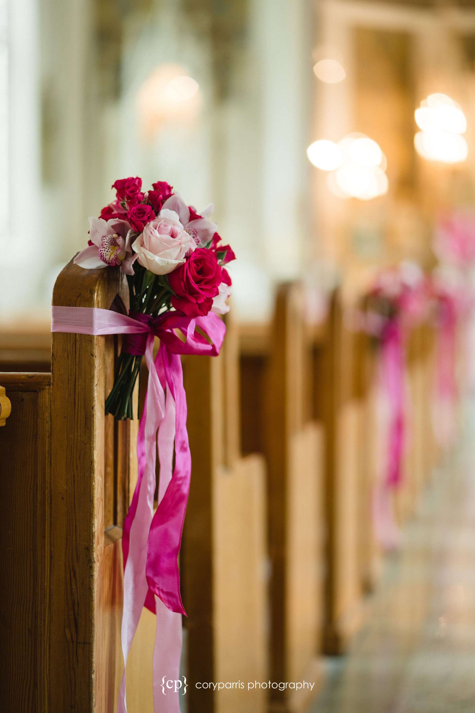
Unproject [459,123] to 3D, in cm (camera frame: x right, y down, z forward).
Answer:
(254, -266, 1733)

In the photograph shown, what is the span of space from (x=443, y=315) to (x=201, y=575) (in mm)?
8531

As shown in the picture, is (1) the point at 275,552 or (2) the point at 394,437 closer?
(1) the point at 275,552

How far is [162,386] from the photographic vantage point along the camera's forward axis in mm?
2518

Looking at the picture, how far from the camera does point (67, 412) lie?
7.63ft

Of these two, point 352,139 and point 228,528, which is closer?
point 228,528

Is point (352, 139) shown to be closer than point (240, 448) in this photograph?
No

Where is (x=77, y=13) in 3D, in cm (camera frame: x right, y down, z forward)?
(-122, -262, 1159)

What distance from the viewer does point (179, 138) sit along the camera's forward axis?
12930 millimetres

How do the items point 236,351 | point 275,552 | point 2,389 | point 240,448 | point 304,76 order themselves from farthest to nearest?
point 304,76 > point 240,448 > point 275,552 > point 236,351 > point 2,389

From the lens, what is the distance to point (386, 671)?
4.84m

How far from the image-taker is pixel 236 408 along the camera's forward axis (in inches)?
137

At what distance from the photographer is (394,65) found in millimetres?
16719

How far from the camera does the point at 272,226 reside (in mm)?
13703

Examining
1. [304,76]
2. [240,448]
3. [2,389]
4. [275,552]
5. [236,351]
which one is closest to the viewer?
[2,389]

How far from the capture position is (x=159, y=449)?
2.57m

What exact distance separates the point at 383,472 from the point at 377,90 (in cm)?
1011

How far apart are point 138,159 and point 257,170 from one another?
1492 millimetres

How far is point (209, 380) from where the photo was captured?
10.6 ft

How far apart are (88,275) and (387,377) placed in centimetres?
474

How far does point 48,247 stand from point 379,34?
667cm

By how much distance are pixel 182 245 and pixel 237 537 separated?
1.46m

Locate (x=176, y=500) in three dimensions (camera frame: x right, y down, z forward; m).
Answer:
(-0.10, 0.24, 2.50)
